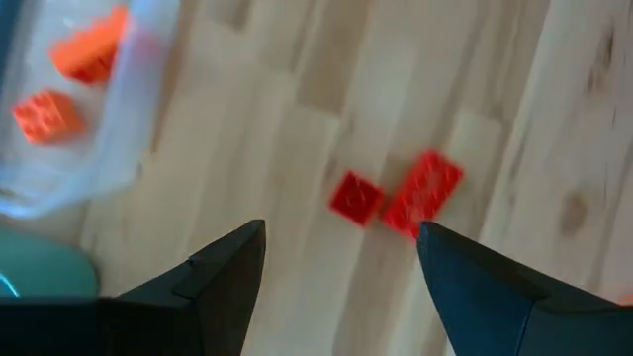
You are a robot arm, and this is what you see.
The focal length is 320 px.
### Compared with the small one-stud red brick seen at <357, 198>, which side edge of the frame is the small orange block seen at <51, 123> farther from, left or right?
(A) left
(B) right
(B)

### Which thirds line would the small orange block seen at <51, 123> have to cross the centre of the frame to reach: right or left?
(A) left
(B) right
(B)

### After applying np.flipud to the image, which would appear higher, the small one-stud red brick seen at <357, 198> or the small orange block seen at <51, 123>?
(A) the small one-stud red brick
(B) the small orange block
(A)

